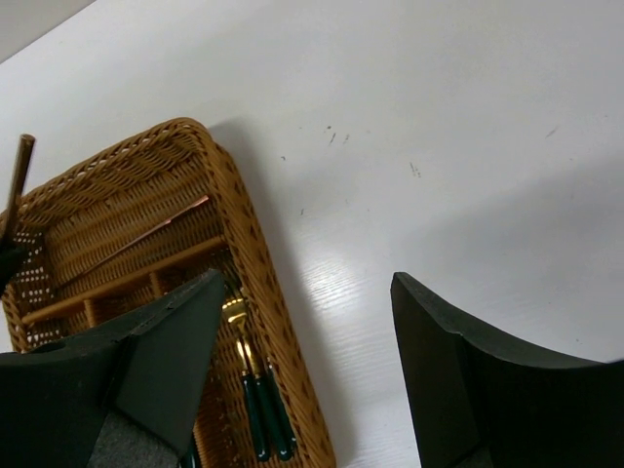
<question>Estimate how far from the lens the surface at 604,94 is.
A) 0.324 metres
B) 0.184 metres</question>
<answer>A</answer>
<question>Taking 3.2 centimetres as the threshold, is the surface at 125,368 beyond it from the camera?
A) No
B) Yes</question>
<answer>B</answer>
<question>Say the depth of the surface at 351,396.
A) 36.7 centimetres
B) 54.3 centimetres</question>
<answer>A</answer>
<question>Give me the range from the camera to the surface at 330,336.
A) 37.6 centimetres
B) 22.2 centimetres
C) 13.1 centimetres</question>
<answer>A</answer>
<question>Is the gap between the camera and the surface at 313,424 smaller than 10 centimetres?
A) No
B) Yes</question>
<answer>A</answer>
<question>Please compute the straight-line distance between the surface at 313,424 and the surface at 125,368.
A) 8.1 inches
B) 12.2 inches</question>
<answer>B</answer>
